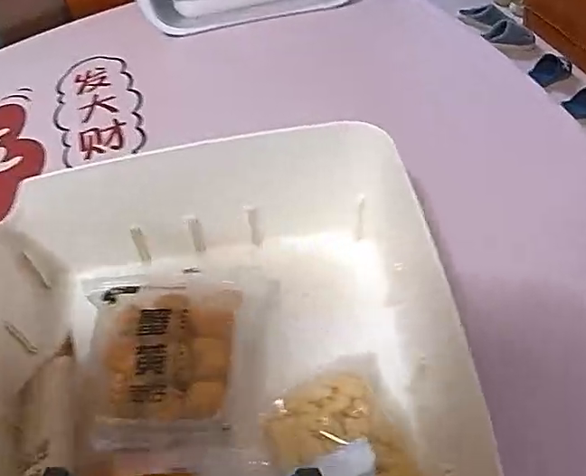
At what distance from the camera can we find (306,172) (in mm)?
332

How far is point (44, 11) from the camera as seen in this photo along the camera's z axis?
68.7 centimetres

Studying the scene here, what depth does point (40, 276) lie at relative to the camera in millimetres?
344

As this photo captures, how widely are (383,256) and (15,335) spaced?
0.231 metres

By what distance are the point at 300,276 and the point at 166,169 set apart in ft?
0.350

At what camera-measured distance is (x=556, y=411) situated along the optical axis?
0.284m

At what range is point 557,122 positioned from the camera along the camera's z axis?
1.495ft

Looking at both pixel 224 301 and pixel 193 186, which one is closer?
pixel 224 301

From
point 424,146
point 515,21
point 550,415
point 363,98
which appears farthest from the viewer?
point 515,21

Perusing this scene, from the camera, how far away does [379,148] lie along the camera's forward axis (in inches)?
12.12

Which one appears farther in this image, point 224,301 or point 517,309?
point 517,309

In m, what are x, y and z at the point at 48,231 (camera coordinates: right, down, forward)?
(-0.155, -0.008, 0.330)

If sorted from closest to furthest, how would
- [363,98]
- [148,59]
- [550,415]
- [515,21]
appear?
1. [550,415]
2. [363,98]
3. [148,59]
4. [515,21]

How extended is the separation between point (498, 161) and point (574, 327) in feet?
0.503

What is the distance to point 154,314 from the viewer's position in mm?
284

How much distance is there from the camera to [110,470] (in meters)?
0.244

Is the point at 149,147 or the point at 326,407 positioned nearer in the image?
the point at 326,407

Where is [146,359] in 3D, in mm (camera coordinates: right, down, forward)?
(-73, 61, 267)

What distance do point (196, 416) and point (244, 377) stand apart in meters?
0.039

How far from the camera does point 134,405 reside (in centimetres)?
25.3

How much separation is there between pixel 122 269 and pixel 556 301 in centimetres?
29.0

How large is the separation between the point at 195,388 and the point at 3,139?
379 mm

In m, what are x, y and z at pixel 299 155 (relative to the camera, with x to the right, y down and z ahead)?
(0.005, -0.048, 0.322)
